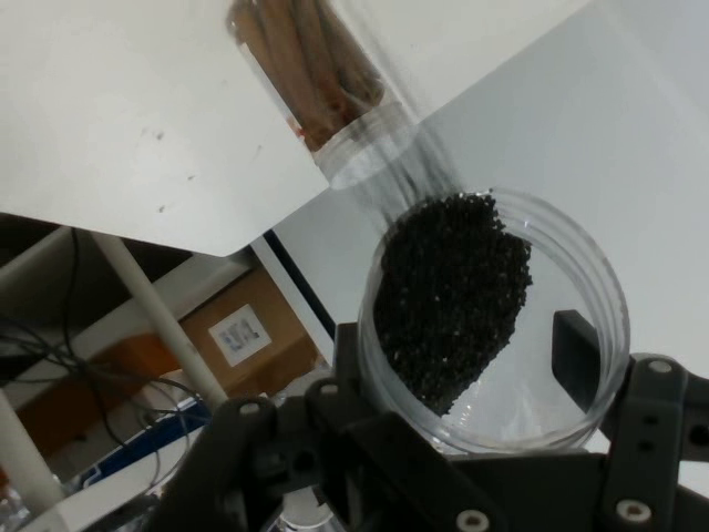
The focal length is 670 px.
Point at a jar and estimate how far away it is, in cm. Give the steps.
Location: (330, 94)
Edges: (278, 106), (361, 49)
Apparent size = √((361 − 278)² + (106 − 49)²) = 101 px
Physical size ≈ 6.0 cm
Depth = focal length × physical size ÷ apparent size = 670 × 6.0 ÷ 101 = 39.8 cm
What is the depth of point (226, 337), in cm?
141.9
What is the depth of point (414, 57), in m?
0.649
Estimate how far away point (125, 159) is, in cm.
48.3
